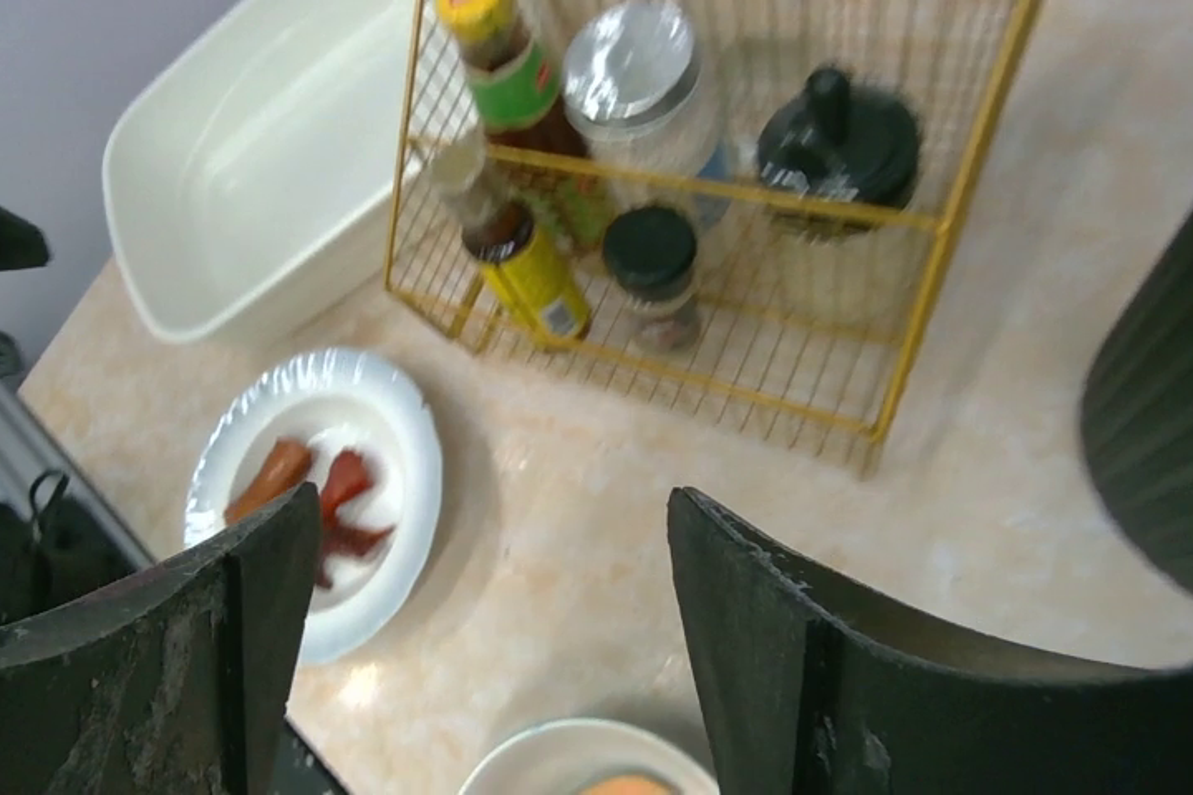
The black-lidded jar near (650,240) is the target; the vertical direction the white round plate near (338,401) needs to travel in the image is up.
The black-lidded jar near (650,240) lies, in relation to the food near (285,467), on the right side of it in the image.
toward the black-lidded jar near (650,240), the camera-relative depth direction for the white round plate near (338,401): closer
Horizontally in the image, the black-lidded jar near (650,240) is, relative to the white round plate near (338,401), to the right.
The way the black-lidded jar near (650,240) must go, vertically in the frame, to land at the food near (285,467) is down.
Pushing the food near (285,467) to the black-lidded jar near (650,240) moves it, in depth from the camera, closer
